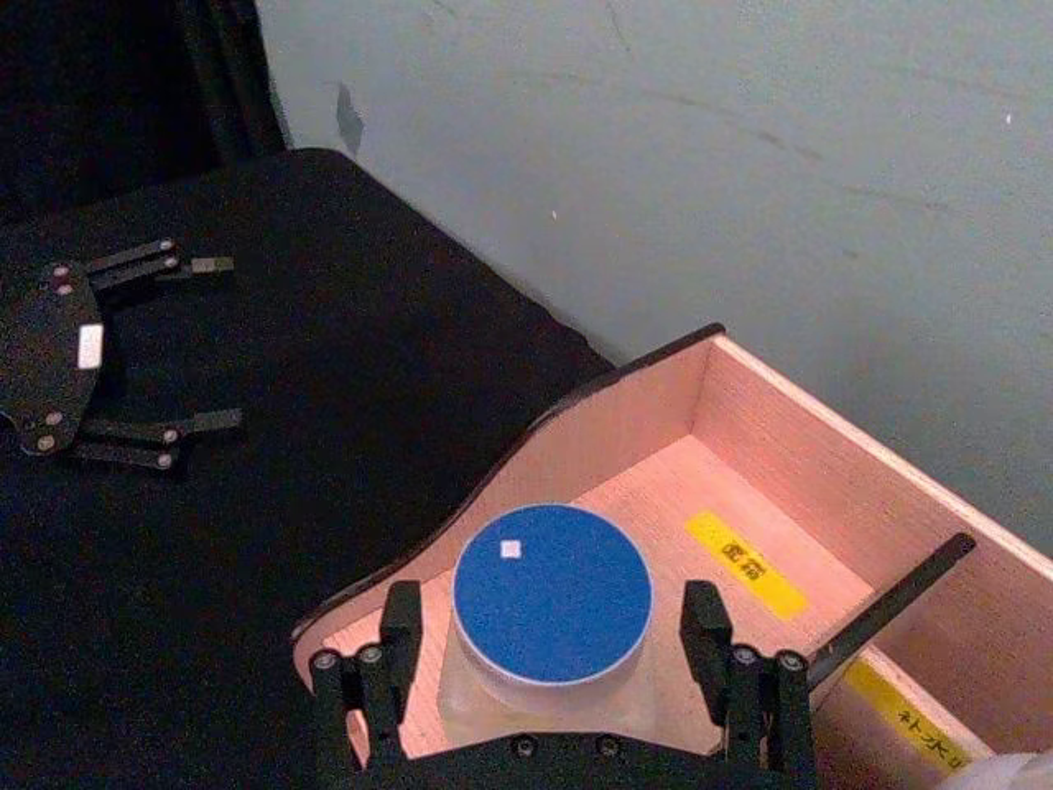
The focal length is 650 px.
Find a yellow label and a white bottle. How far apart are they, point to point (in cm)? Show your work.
Yellow label: pixel (741, 558), depth ≈ 23.9 cm
White bottle: pixel (547, 641), depth ≈ 14.1 cm
Difference in the image plane ≈ 7.6 cm
Depth difference = 23.9 − 14.1 = 9.8 cm
Straight-line distance = √(difference in the image plane² + depth difference²) = √(7.6² + 9.8²) = 12.4 cm
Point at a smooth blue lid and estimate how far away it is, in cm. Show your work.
Pixel: (550, 583)
Edge pixels: (453, 594), (650, 594)
Span in the image = 650 − 453 = 197 px
Real span ≈ 4.5 cm
Distance = focal length × real span ÷ span in the image = 650 × 4.5 ÷ 197 = 14.8 cm
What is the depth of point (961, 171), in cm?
22.7
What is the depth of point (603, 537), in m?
0.15
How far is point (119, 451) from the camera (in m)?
0.24
